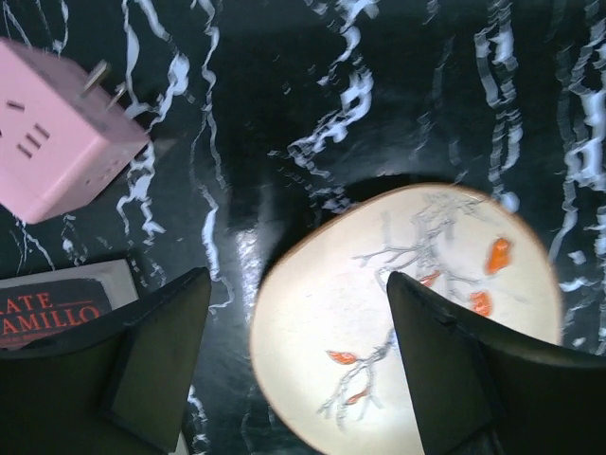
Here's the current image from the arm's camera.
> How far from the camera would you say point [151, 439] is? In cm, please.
Estimated at 9.1 cm.
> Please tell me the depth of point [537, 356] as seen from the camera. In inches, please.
Close to 2.6 in.
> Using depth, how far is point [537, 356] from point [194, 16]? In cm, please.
Estimated: 22.9 cm.
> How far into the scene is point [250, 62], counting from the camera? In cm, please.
Somewhere near 21.6 cm.
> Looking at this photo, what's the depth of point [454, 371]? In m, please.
It's 0.086 m away.
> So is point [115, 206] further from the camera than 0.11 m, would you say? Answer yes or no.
Yes
